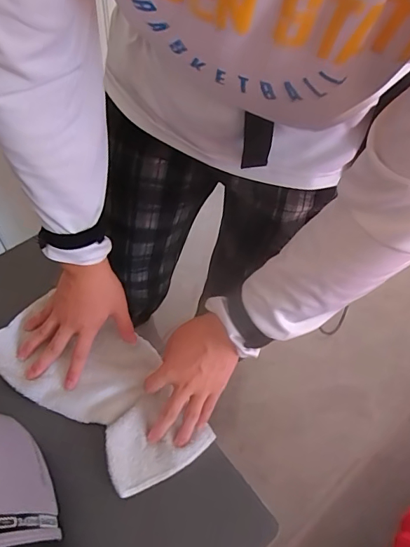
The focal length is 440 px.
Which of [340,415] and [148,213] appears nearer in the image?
[148,213]

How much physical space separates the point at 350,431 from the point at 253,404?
270mm

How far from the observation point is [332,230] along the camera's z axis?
1.220 feet

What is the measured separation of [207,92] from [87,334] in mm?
327

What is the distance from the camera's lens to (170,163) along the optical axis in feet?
1.964

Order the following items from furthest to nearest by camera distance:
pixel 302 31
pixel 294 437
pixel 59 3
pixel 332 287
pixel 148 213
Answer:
pixel 294 437, pixel 148 213, pixel 332 287, pixel 59 3, pixel 302 31

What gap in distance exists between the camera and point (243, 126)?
0.456 metres

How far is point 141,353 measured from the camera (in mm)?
601

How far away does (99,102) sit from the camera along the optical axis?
0.412 metres

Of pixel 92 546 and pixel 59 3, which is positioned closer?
pixel 59 3

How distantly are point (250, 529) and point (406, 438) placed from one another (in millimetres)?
922

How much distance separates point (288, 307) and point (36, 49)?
1.004ft

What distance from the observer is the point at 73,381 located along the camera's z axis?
560mm

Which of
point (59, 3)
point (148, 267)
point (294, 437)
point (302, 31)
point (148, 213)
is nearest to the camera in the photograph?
point (302, 31)

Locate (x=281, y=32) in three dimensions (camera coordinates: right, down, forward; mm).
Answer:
(49, -153, 269)

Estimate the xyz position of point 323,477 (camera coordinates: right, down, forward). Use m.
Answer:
(0.291, 0.501, 1.111)

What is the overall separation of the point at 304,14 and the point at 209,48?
0.263ft

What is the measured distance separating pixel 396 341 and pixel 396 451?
29.9 cm

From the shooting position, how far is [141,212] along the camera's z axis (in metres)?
0.677

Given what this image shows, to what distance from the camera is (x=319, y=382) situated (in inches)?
47.79

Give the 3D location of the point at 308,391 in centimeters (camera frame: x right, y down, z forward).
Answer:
(27.6, 31.5, 119.6)

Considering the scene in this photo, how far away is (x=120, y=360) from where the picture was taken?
1.924ft

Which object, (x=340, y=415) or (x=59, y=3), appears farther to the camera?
(x=340, y=415)
